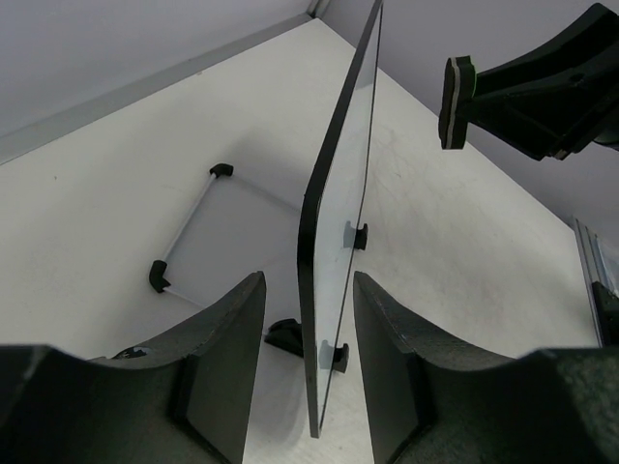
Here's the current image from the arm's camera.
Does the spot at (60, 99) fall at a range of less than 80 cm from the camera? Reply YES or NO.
YES
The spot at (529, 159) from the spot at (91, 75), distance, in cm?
Around 82.8 cm
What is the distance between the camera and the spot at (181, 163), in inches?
Around 14.7 in
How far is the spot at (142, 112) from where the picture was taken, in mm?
Around 385 mm
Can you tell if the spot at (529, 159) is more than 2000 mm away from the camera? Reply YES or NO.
NO
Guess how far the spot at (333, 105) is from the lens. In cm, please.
Around 58.5 cm
